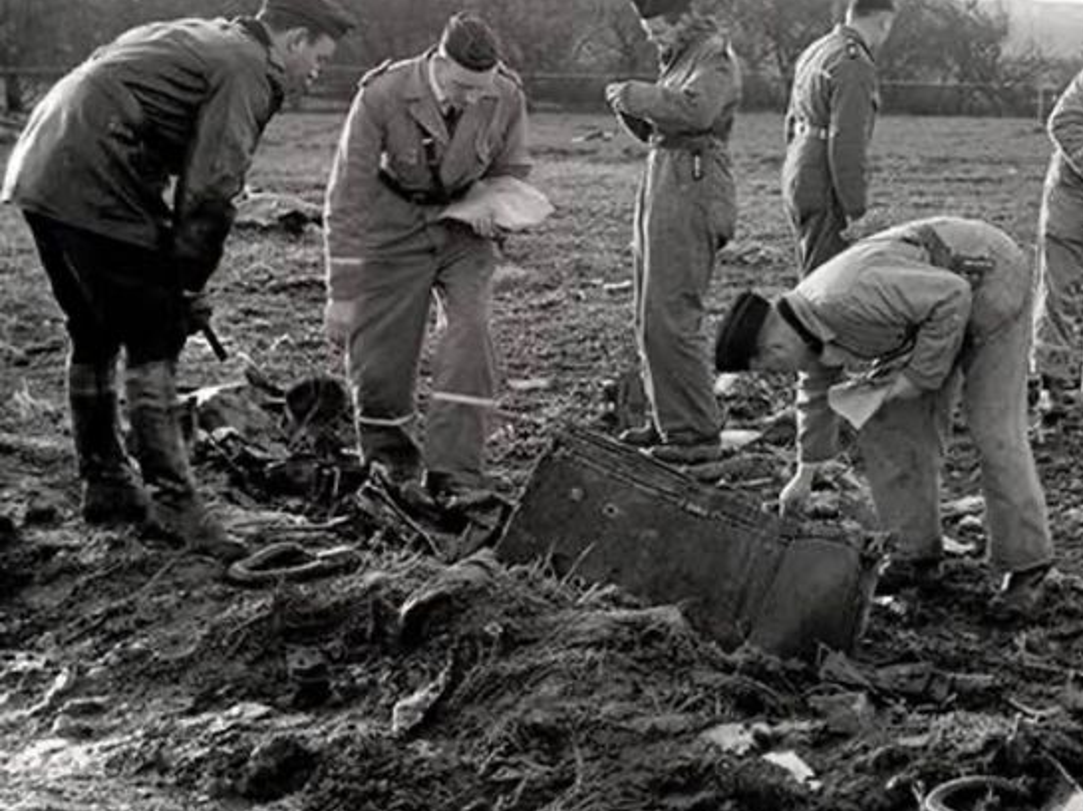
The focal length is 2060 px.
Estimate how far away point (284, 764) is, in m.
5.47
